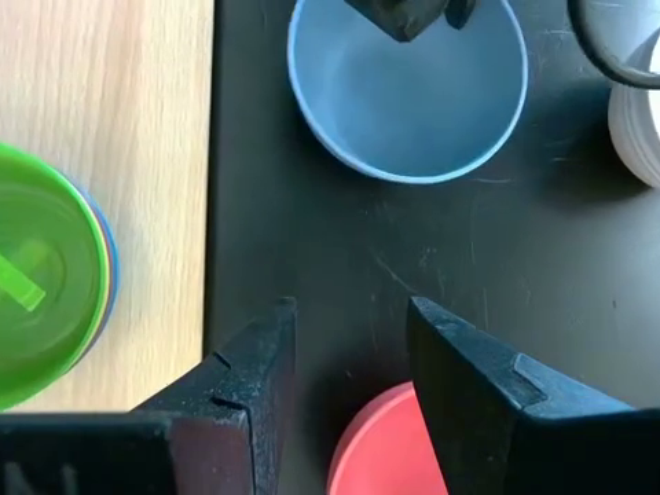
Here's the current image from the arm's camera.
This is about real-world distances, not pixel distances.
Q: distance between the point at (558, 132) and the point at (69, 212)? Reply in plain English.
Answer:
Roughly 35.9 cm in a straight line.
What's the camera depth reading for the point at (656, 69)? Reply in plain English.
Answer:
About 30.7 cm.
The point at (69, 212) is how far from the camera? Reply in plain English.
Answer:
The camera is 22.3 cm from the point at (69, 212).
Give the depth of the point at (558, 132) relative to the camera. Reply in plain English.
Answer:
The depth is 36.8 cm.
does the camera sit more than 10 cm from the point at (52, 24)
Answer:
yes
